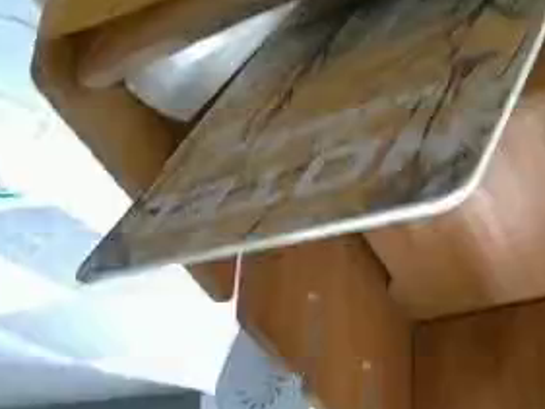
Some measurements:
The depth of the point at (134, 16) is 140 mm.
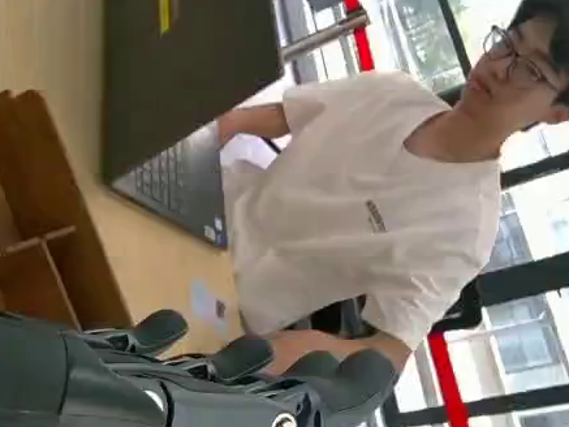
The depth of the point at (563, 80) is 857 mm.
